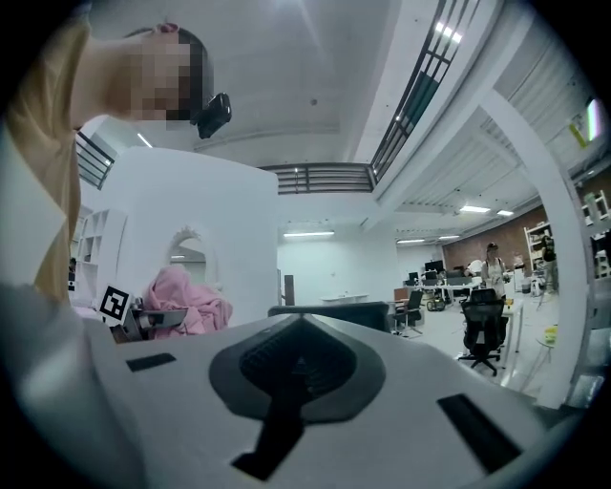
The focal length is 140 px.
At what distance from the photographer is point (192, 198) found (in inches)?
41.77

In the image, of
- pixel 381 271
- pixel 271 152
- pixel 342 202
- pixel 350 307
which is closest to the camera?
pixel 350 307

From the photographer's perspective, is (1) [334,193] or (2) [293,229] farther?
(2) [293,229]

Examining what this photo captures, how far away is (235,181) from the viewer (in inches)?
43.60

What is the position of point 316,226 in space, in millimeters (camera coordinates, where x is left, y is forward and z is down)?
(-280, 3850, -432)

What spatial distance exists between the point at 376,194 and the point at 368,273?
2067mm

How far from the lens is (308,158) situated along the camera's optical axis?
5636 mm

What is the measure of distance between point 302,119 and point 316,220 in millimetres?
3819

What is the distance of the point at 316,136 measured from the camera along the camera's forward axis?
4.743 meters

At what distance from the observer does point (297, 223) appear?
3743 mm

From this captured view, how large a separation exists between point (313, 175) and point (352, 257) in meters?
2.318

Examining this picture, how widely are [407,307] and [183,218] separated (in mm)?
4397

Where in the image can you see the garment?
[186, 300]

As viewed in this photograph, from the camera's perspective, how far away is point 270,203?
1.068 metres

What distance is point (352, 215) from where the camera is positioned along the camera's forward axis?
303.0 cm

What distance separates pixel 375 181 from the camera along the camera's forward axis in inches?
120.89

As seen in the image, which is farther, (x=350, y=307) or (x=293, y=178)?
(x=293, y=178)

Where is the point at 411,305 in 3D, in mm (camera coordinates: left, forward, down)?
(-2499, 2805, 1472)
